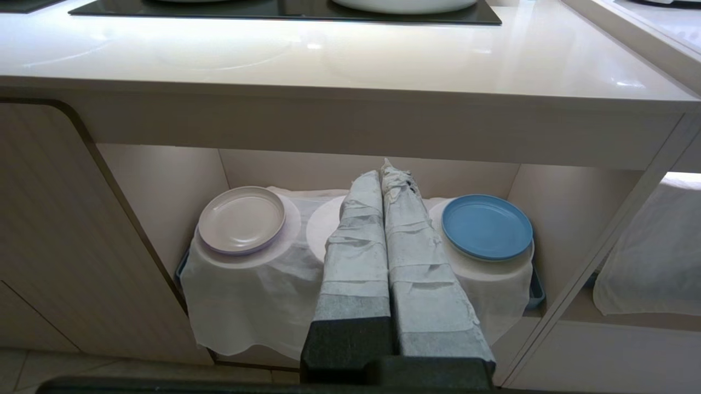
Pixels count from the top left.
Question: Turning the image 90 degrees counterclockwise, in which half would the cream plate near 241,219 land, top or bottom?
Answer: Bottom.

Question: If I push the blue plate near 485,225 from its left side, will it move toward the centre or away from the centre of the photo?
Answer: Away from the centre.

